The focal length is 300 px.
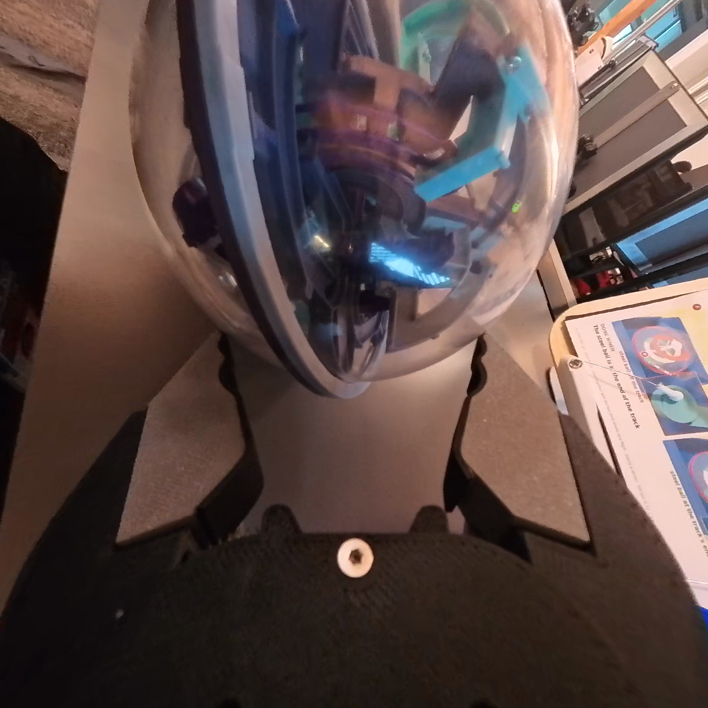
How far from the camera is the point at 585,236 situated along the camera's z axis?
189.8 cm

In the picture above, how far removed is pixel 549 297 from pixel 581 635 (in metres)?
0.58

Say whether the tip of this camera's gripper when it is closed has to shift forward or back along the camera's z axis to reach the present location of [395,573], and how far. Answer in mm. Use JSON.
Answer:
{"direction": "back", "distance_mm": 105}

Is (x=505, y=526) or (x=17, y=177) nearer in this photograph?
(x=505, y=526)

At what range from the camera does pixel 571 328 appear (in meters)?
0.35

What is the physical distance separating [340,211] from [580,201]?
899mm

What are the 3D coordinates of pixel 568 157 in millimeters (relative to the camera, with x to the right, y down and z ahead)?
(66, -61, 92)

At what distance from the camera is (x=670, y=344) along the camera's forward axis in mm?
312

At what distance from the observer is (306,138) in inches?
2.59

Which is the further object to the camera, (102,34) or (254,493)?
(102,34)

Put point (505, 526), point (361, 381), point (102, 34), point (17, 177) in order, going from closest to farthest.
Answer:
point (505, 526) < point (361, 381) < point (102, 34) < point (17, 177)

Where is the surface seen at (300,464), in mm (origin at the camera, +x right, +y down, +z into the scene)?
(-29, 61, 163)

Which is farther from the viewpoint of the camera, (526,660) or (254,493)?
(254,493)

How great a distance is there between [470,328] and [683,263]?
76.8 centimetres

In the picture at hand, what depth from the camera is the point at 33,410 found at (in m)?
0.11

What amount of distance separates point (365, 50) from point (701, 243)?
0.82 metres

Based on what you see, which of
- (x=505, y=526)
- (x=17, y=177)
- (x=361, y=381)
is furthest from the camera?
(x=17, y=177)

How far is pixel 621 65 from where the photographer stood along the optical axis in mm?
786

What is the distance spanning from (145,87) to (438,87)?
7.5cm

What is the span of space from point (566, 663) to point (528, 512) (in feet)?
0.08

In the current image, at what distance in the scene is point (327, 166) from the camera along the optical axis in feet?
0.23

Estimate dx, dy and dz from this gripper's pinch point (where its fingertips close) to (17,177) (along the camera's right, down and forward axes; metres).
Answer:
(-0.264, -0.125, 0.080)

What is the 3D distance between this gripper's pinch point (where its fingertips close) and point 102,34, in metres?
0.22

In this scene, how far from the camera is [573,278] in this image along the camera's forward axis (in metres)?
2.00

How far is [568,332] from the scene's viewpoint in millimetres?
357

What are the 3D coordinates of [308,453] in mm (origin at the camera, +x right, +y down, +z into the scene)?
(-26, 56, 168)

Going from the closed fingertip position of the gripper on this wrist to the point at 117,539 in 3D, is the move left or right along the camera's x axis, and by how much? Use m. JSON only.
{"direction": "left", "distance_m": 0.044}
